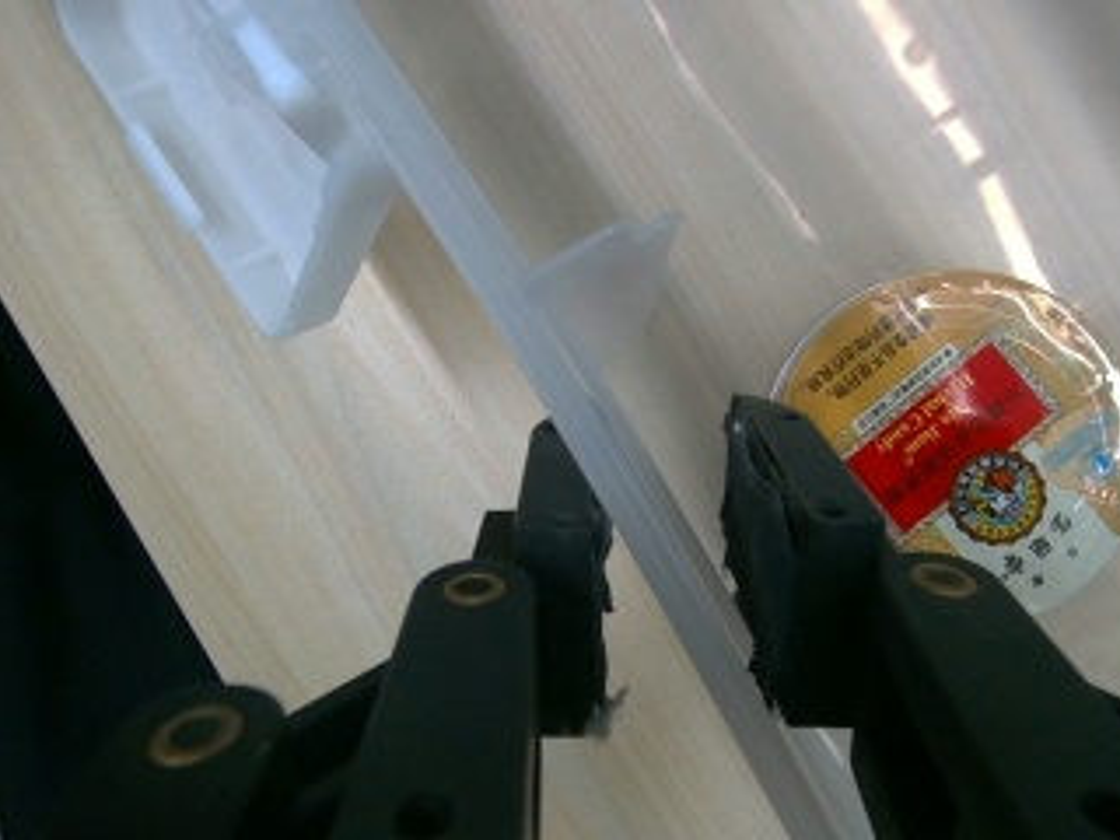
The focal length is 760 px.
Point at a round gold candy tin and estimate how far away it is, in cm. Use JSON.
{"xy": [957, 383], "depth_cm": 14.4}
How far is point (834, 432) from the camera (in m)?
0.146
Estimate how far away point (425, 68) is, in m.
0.176
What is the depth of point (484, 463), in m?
0.175
